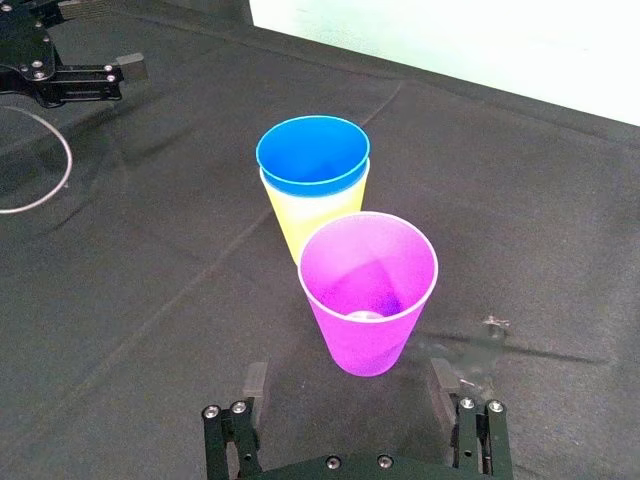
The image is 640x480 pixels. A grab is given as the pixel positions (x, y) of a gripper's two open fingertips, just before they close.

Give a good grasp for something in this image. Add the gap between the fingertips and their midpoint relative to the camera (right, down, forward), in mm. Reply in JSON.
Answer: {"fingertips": [[283, 290], [450, 300]], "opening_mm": 85, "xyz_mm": [21, 25, 201]}

